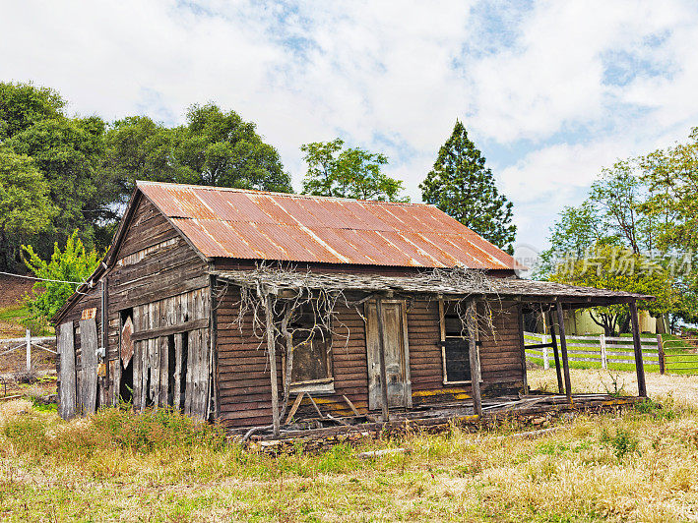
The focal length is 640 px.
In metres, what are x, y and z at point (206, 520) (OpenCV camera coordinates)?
(-1.67, 3.04, 7.41)

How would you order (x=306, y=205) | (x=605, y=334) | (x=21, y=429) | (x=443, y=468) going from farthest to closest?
(x=605, y=334) > (x=306, y=205) > (x=21, y=429) > (x=443, y=468)

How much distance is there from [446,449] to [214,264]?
5.77m

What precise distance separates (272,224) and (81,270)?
17.4m

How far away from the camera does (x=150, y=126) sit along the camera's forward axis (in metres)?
49.0

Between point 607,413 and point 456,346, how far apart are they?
12.2 ft

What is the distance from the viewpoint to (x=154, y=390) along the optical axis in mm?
14368

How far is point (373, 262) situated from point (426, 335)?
221cm

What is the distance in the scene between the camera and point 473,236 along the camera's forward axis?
19.9m

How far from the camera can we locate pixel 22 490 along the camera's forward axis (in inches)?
355

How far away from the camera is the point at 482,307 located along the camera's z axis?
16.8 meters

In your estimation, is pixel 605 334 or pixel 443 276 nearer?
pixel 443 276

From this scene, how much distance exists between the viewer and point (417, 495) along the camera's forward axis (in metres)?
8.32

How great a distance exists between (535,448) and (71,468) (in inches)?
306

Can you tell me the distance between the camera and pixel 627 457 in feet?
30.3

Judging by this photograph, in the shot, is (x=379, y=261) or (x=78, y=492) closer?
(x=78, y=492)

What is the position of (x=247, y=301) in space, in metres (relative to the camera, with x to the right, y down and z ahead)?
(-2.02, 0.80, 12.65)

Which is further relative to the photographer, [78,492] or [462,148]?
[462,148]

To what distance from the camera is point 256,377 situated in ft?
41.9

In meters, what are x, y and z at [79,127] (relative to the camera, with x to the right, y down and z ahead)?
(-20.47, -10.20, 47.89)

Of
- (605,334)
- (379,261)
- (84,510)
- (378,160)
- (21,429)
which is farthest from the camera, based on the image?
(378,160)

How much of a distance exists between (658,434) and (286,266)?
25.7 feet

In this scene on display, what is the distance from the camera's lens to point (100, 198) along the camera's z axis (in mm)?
46306
